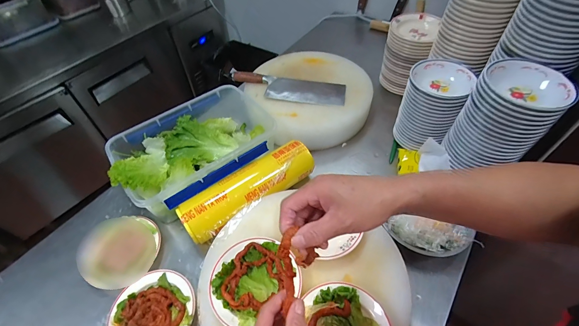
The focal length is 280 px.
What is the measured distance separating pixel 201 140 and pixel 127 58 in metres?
1.435

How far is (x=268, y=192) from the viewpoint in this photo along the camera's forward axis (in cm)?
63.8

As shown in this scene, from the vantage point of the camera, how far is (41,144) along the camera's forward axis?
1.436 metres

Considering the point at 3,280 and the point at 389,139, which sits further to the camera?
the point at 389,139

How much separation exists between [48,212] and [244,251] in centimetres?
156.9

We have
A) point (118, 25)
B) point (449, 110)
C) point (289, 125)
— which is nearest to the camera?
point (449, 110)

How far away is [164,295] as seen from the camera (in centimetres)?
55.4

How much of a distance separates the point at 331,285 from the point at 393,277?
124mm

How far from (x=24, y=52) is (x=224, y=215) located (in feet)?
4.069

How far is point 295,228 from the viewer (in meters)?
0.293

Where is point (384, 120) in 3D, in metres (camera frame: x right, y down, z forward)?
(0.306, -0.136, 0.918)

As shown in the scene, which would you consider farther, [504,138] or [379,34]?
[379,34]

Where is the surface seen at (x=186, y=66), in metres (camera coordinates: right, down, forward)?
(-0.562, -0.526, 1.559)

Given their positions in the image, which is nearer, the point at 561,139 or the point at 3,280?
the point at 561,139

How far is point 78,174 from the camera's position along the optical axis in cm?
158.8

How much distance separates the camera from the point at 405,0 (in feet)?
4.563

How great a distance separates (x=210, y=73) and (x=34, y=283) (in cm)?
134.6

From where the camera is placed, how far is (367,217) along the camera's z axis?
0.903ft

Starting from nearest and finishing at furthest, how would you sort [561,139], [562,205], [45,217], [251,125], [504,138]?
1. [562,205]
2. [561,139]
3. [504,138]
4. [251,125]
5. [45,217]

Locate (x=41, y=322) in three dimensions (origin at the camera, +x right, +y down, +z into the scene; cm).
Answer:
(-46.7, 30.0, 53.6)

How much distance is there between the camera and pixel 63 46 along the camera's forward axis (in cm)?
128.6

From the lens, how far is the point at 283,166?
0.657 meters

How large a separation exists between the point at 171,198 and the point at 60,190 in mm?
1378
